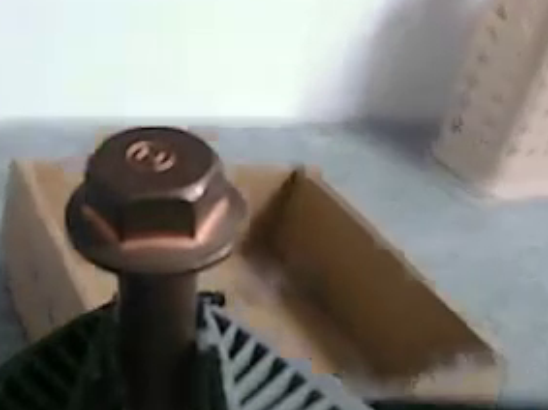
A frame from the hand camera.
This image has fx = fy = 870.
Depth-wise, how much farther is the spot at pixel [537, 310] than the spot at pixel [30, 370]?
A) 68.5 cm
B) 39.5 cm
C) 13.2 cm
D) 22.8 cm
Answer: B
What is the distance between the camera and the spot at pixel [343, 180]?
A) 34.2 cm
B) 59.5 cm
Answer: B
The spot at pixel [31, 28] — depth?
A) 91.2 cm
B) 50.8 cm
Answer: B
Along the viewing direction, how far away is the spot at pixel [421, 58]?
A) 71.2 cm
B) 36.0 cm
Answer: A
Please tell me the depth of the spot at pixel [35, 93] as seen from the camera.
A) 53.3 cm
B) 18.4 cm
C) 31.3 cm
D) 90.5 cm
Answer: A
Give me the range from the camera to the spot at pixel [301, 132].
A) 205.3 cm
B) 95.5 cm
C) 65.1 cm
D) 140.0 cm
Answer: C
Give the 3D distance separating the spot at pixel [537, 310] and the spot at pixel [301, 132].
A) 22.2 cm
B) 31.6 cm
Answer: A
